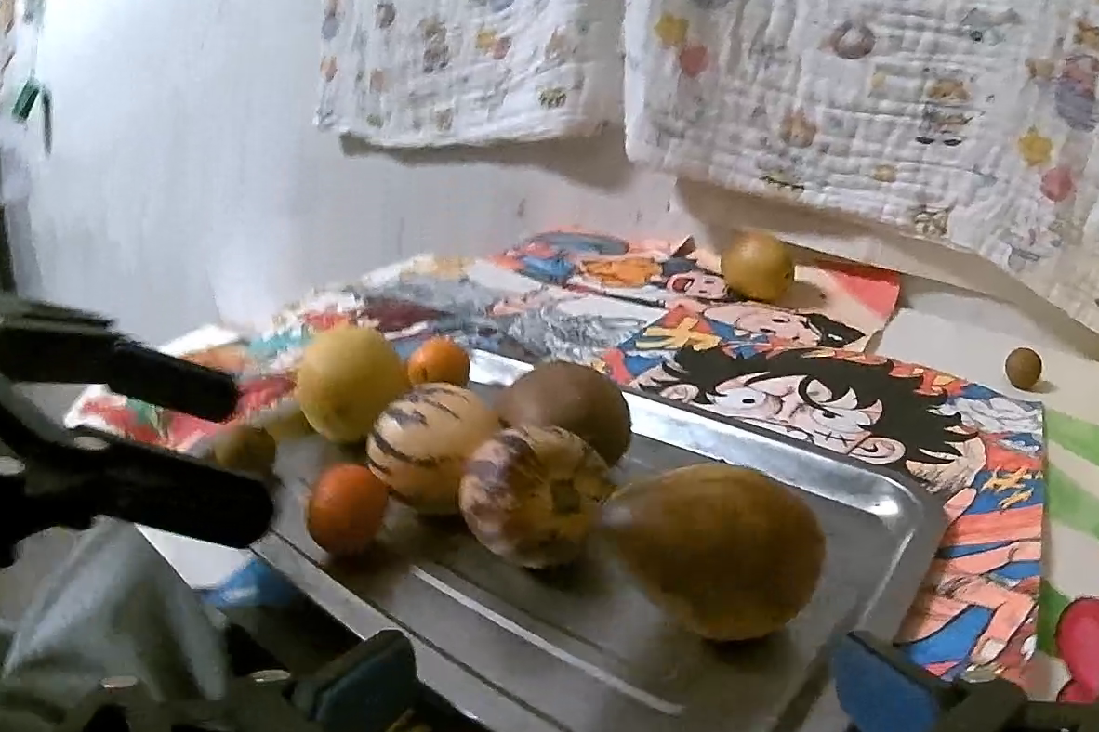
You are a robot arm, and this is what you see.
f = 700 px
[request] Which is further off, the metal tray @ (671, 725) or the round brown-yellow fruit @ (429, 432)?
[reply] The round brown-yellow fruit lies farther out.
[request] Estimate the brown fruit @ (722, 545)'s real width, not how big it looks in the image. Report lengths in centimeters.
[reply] Just about 5.1cm.
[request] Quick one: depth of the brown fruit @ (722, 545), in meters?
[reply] The depth is 0.187m.
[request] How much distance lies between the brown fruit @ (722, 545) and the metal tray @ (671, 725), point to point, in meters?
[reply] About 0.052m, straight-line.
